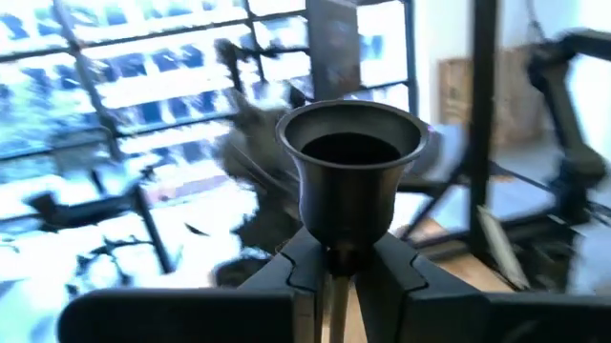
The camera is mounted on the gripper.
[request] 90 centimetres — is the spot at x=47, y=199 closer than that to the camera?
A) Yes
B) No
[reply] B
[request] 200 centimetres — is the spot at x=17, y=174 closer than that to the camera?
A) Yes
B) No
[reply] B
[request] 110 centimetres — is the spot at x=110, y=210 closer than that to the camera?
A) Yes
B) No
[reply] B
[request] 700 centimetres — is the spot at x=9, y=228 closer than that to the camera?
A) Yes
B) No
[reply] A
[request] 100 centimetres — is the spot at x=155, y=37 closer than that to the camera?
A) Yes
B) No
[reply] B
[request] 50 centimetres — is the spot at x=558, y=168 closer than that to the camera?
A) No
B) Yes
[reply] A
